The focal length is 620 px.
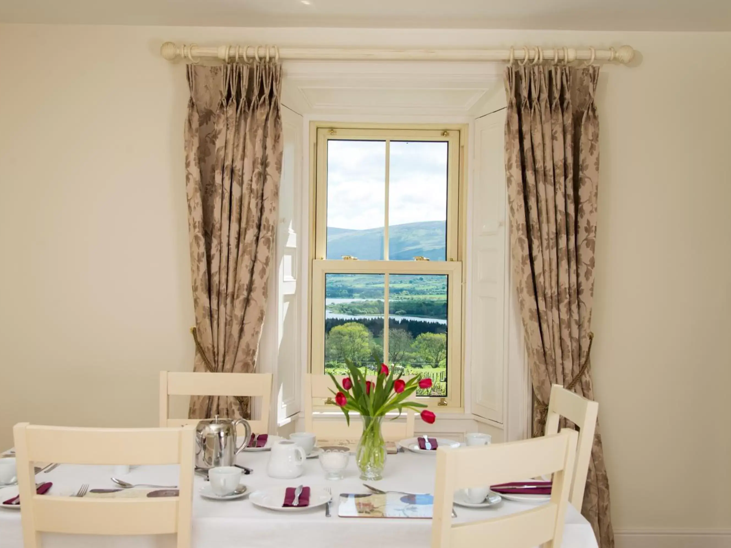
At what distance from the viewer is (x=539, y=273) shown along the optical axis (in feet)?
9.77

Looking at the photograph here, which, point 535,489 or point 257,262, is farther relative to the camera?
point 257,262

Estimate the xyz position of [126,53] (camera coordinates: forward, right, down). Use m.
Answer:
(3.12, -1.20, -1.11)

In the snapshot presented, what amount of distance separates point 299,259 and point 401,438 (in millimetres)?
1301

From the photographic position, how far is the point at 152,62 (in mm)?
3131

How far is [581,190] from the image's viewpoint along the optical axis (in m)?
3.00

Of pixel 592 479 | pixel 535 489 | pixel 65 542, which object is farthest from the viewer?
pixel 592 479

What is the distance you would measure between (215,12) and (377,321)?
186cm

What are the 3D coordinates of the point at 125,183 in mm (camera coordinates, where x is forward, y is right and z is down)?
(3127, -1215, -456)

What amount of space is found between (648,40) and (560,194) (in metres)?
0.96

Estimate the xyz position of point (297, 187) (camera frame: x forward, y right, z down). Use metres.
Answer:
(3.42, -0.38, -0.48)

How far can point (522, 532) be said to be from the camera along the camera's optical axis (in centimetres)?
141

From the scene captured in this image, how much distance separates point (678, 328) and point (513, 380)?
0.87 meters

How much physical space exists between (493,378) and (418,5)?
188 cm

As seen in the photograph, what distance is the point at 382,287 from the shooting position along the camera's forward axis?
3681 mm

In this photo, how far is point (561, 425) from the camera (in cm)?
302

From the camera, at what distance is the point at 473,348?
3.49 meters

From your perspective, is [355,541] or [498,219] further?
[498,219]

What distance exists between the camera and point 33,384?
3.13m

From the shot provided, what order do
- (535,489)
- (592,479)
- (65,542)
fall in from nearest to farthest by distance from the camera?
(65,542)
(535,489)
(592,479)

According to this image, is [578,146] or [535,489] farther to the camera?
[578,146]

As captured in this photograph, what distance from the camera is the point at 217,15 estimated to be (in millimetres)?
2982

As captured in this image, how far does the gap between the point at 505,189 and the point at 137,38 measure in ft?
6.62
